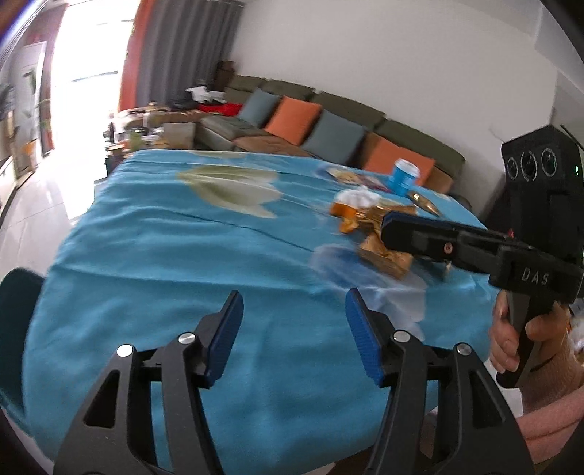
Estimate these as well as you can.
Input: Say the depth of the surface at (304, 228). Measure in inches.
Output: Roughly 10.6 inches from the viewpoint.
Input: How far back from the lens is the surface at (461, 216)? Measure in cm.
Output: Roughly 52.8 centimeters from the viewpoint.
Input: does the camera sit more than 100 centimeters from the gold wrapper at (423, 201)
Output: nope
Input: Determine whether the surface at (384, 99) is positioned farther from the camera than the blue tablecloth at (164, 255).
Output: yep
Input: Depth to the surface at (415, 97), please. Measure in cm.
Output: 138.2 centimeters, roughly.
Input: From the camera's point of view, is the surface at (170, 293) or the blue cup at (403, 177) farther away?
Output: The blue cup at (403, 177) is deeper.
